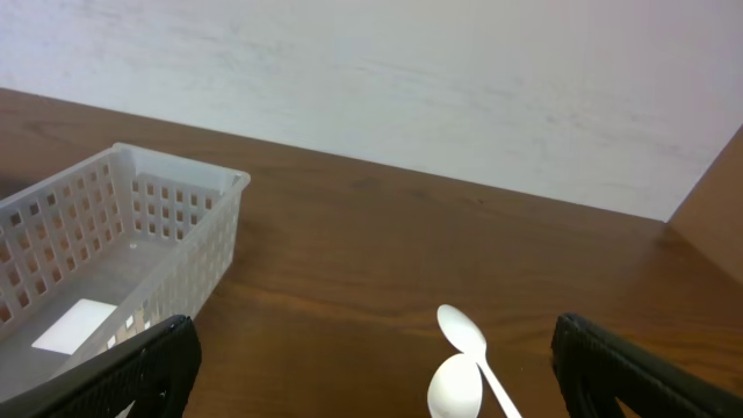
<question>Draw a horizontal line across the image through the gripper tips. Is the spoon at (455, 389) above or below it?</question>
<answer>Below.</answer>
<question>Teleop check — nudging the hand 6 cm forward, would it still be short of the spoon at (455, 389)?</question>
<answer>Yes.</answer>
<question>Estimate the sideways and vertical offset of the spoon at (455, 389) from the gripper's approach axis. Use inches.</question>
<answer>Right by 2.5 in, then down by 6.5 in.</answer>
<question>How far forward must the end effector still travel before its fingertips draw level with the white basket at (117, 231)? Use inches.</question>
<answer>~9.4 in.</answer>
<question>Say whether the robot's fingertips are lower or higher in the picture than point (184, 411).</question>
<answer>Higher.</answer>
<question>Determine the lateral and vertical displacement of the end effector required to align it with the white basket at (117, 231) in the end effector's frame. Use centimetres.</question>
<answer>Left by 23.8 cm, then down by 9.6 cm.</answer>
